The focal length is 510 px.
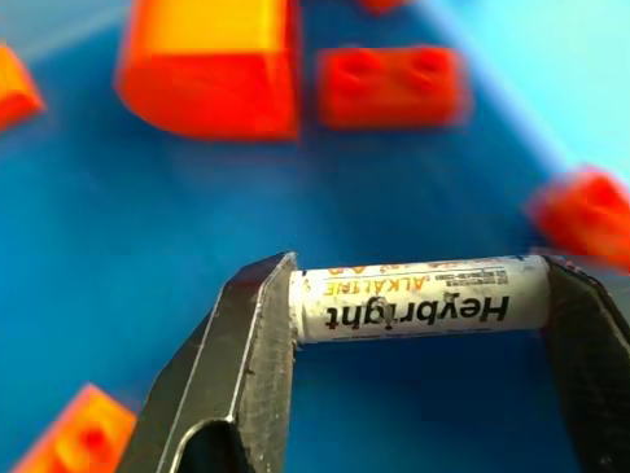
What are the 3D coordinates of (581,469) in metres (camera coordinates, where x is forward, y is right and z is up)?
(0.076, 0.040, -0.035)

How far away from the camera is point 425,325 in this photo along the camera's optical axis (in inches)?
3.74

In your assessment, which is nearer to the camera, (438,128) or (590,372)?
(590,372)

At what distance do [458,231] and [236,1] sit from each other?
68mm

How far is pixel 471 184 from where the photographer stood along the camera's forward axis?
11.8 centimetres

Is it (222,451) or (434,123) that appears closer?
(222,451)

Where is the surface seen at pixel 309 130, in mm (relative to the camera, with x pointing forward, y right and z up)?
(126, -1, 26)

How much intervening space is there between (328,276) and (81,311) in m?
0.057

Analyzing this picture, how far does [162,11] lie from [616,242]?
10.3 centimetres

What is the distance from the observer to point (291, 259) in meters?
0.100

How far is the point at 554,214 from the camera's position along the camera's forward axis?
0.107 metres

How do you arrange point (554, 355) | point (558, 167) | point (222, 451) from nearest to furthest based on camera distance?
1. point (222, 451)
2. point (554, 355)
3. point (558, 167)

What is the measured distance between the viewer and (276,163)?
0.404 ft

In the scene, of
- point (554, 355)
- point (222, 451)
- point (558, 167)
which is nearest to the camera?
point (222, 451)

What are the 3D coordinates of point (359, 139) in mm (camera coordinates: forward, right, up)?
(124, 11, 24)

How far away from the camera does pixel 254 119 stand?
0.389 feet

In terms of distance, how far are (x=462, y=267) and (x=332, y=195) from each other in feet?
0.122

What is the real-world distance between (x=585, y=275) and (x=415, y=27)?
82 mm

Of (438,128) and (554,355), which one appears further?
(438,128)

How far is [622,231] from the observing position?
3.90 inches

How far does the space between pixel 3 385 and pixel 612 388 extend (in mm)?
113

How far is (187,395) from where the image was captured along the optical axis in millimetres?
63

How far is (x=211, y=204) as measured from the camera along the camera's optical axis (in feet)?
0.396
